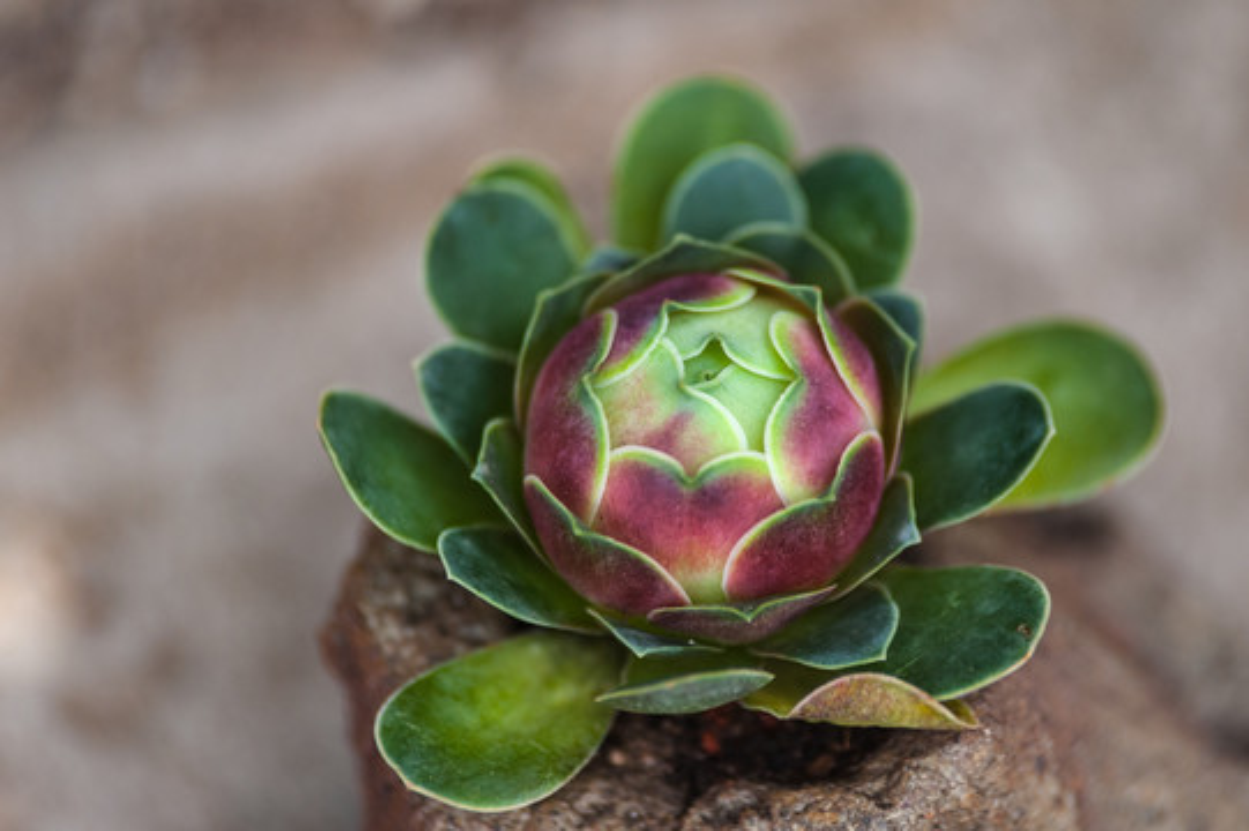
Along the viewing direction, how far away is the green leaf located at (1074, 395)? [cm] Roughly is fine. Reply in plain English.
It's roughly 28 centimetres from the lens.
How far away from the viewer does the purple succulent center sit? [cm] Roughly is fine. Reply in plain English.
Looks like 24 centimetres.
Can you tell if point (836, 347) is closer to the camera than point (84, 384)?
yes
